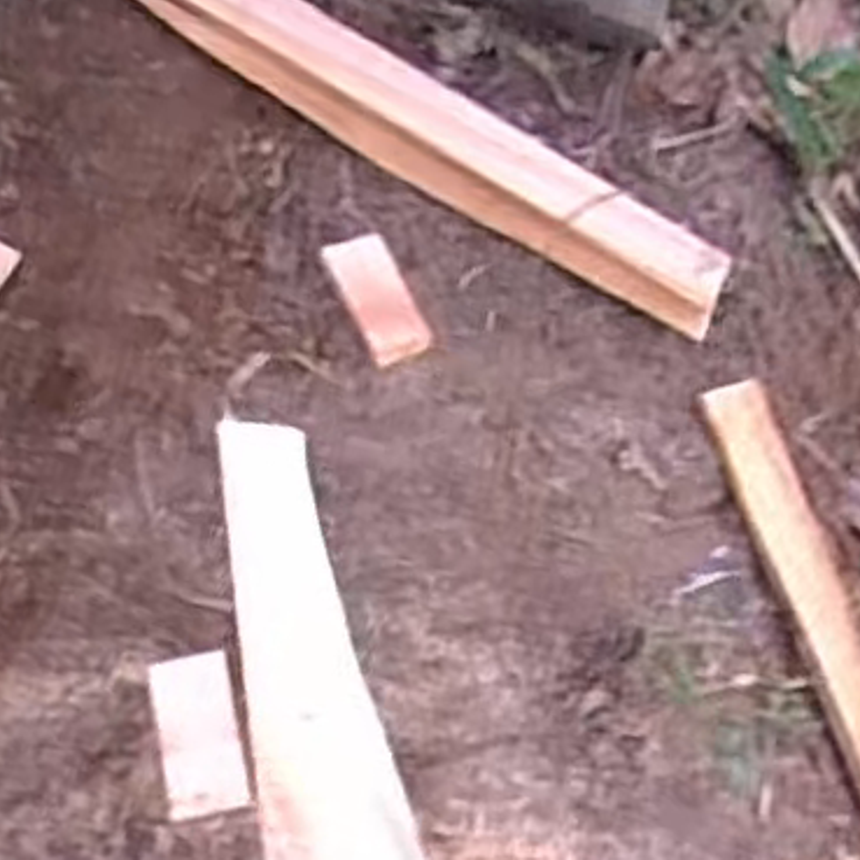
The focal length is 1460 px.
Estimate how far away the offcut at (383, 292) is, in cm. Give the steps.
Edges: (347, 239), (409, 359)
Physical size ≈ 7.4 cm
Apparent size = √((409 − 347)² + (359 − 239)²) = 135 px
Depth = focal length × physical size / apparent size = 1460 × 7.4 / 135 = 80.0 cm
